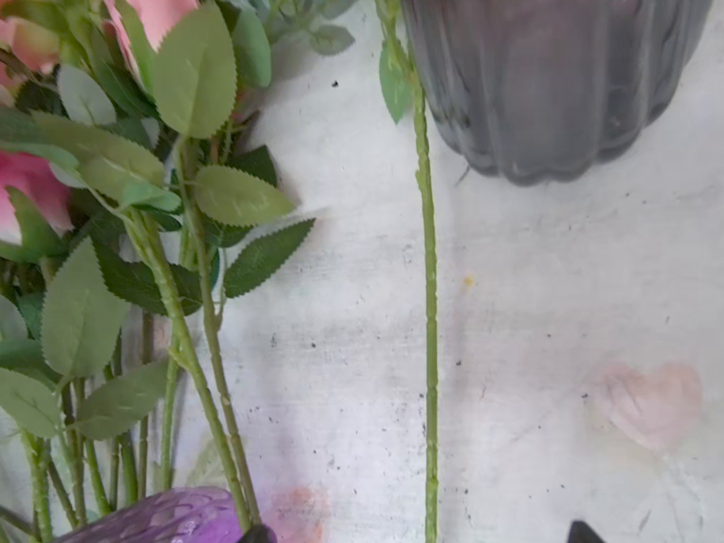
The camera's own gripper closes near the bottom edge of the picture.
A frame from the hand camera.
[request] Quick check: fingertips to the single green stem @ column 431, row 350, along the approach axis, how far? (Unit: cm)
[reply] About 9.0 cm
